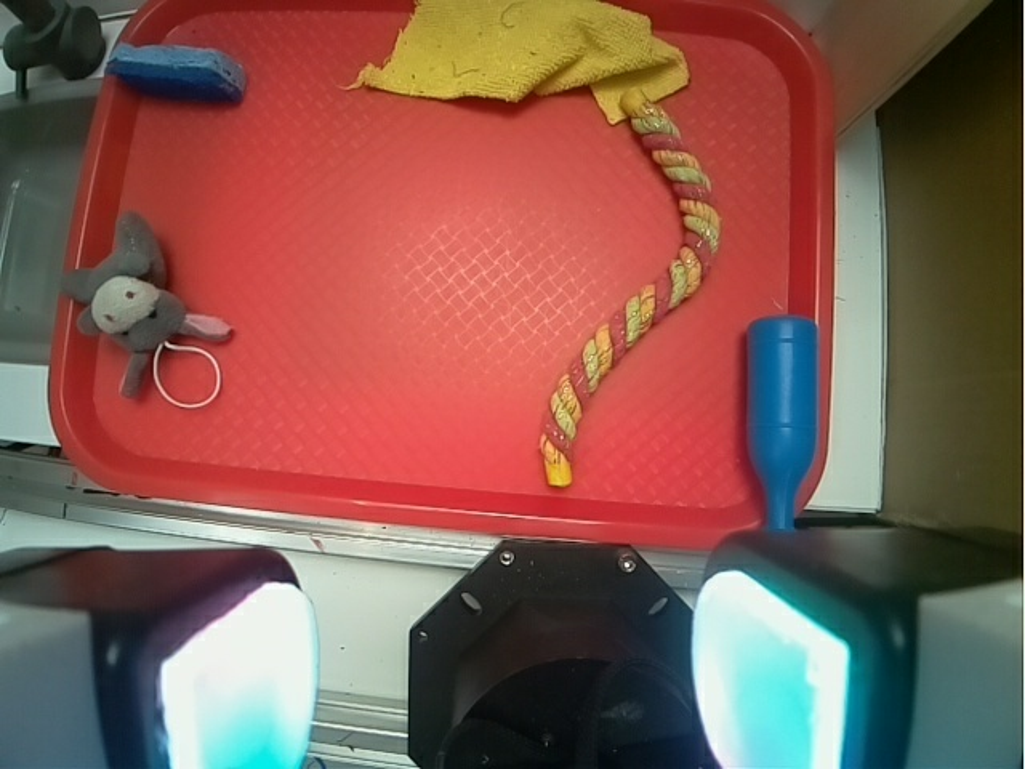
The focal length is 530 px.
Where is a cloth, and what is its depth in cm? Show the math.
Position in the image: (489, 48)
Opposite edges: (401, 33), (687, 73)
Size in pixels = √((687 - 401)² + (73 - 33)²) = 289 px
Physical size ≈ 16.2 cm
Distance from the camera = focal length · physical size / size in pixels = 530 · 16.2 / 289 = 29.7 cm
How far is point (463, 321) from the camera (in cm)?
28.7
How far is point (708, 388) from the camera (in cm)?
27.8
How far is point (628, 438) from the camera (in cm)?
27.8
